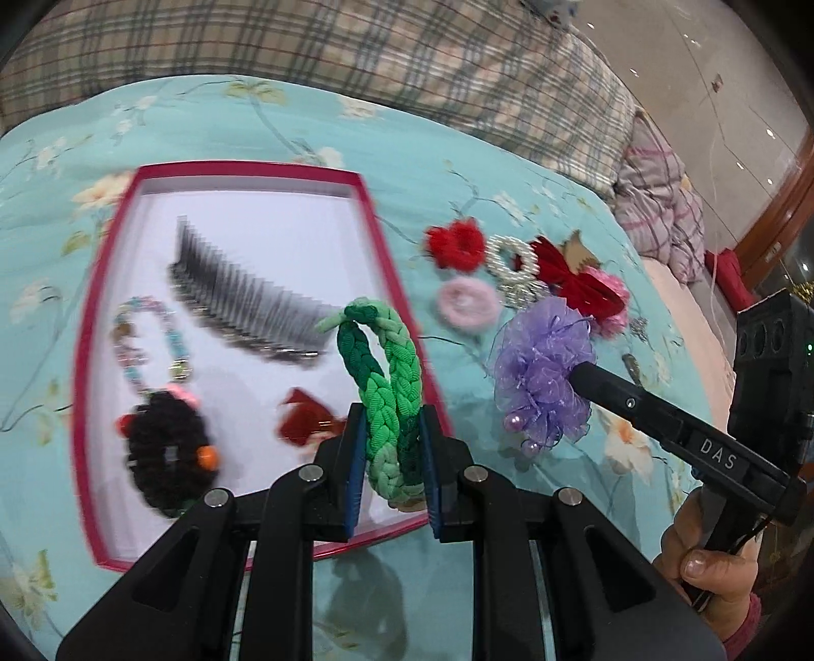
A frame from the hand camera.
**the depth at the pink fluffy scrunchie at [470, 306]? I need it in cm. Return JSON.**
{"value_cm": 23.2}

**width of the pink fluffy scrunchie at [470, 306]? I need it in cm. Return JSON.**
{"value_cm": 5.1}

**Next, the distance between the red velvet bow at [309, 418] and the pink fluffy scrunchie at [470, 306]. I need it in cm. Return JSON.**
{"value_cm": 14.3}

